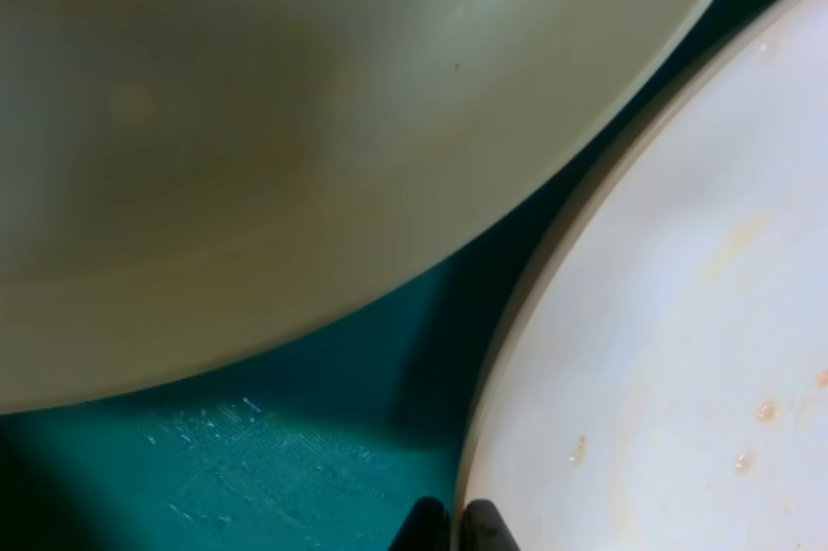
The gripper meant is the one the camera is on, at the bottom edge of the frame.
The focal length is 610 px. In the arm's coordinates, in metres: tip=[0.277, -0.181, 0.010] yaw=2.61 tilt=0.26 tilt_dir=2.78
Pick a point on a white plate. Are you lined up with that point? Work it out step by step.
White plate: at (757, 460)
Where the gripper would land: (425, 462)
Gap right in the picture ≈ 0.073 m
Gap up in the picture ≈ -0.012 m
Picture right, in the arm's axes = (cos(yaw), sin(yaw)) = (cos(2.61), sin(2.61)) = (-0.862, 0.507)
Picture up, in the arm's axes = (-sin(yaw), cos(yaw)) = (-0.507, -0.862)
Move = gap right × picture right + gap up × picture up = 0.073 × (-0.862, 0.507) + (-0.012) × (-0.507, -0.862) = (-0.057, 0.047) m
Target = tip + move = (0.277, -0.181) + (-0.057, 0.047) = (0.220, -0.134) m
Distance to move = √((-0.057)² + 0.047²) = 0.074 m
Lined up (within 0.02 m)? 0.074 ≥ 0.02, so no
